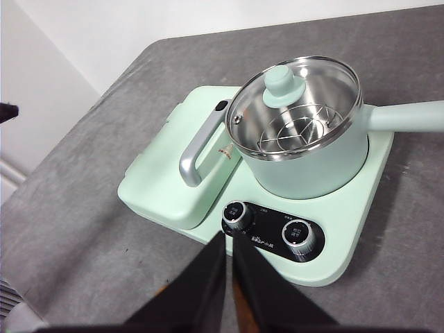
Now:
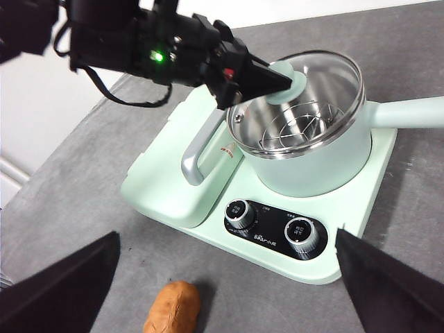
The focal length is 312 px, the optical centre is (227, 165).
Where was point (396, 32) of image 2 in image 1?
[393, 36]
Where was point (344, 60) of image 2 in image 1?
[342, 63]
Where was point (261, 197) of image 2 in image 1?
[258, 199]
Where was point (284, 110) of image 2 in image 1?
[282, 112]
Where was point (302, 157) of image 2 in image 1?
[300, 159]
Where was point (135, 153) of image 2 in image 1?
[133, 154]
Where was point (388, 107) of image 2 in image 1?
[385, 111]
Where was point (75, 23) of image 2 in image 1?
moved
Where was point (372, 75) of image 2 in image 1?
[369, 79]
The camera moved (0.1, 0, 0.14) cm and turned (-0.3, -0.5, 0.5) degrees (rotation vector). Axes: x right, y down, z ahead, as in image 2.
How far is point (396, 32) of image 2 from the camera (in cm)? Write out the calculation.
In image 1: (393, 36)
Lens distortion: small
Corrected for the turn = (393, 36) rotated by (0.3, 0.5, -0.5) degrees = (396, 32)
Shift in x = 396 − 396 = 0 px, too small to triangulate
Depth by eye ≈ 57.2 cm
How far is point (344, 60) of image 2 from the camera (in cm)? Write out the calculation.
In image 1: (342, 63)
Lens distortion: small
Corrected for the turn = (342, 63) rotated by (0.3, 0.5, -0.5) degrees = (344, 60)
Shift in x = 344 − 344 = 0 px, too small to triangulate
Depth by eye ≈ 35.2 cm
